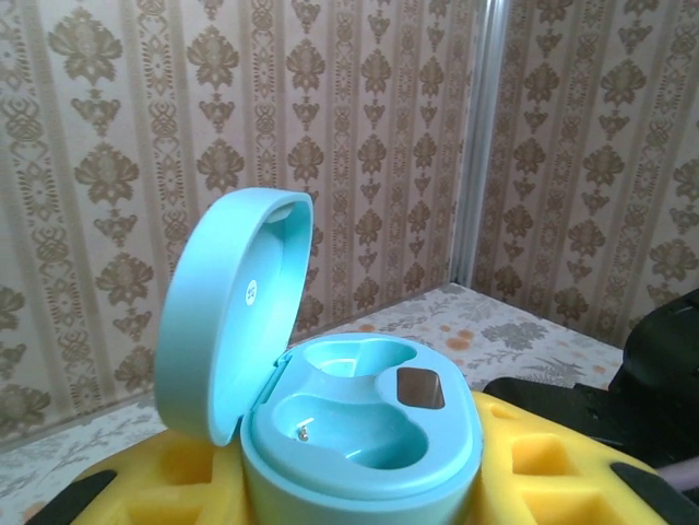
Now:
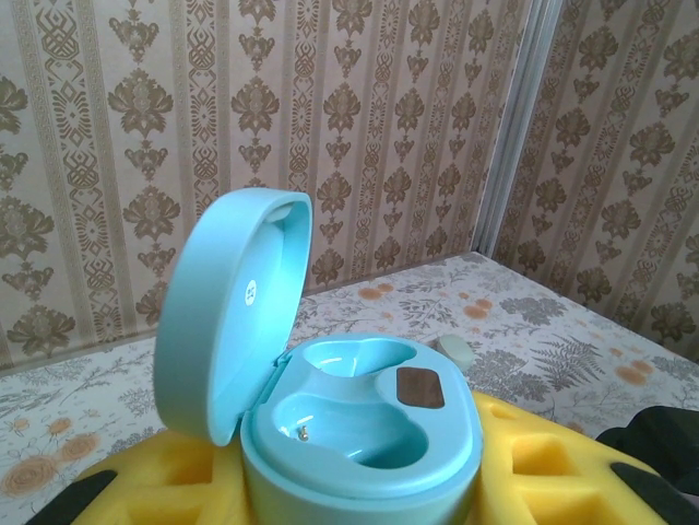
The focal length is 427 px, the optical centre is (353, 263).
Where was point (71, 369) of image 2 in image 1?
[48, 447]
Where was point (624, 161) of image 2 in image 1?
[581, 183]
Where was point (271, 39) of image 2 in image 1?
[231, 103]
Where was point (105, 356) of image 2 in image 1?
[83, 429]
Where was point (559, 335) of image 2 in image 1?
[542, 358]
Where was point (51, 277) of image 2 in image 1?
[24, 353]
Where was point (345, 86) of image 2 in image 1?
[307, 139]
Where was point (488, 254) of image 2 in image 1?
[467, 284]
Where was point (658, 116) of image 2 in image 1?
[605, 139]
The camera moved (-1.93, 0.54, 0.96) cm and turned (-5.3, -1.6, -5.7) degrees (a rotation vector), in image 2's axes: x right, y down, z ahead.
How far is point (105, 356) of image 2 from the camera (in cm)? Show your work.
Match in image 1: (83, 429)
Lens distortion: small
Corrected for the turn = (83, 429) rotated by (5.3, 1.6, 5.7) degrees = (94, 357)
Parallax in x = 94 - 105 = -11 px
Pixels from centre = 94 - 353 = -259 px
Depth = (focal length * move right - pixels from centre * move ahead) / parallax = (427 * (-1.93) - (-259) * 0.96) / (-11) = (-824.11 - (-248.64)) / (-11) = -575.47 / (-11) = 52.3 cm
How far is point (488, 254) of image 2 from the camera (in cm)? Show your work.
Match in image 1: (467, 284)
Lens distortion: small
Corrected for the turn = (467, 284) rotated by (5.3, 1.6, 5.7) degrees = (479, 256)
Parallax in x = 479 - 488 = -9 px, too small to triangulate
Depth by eye: about 100.4 cm
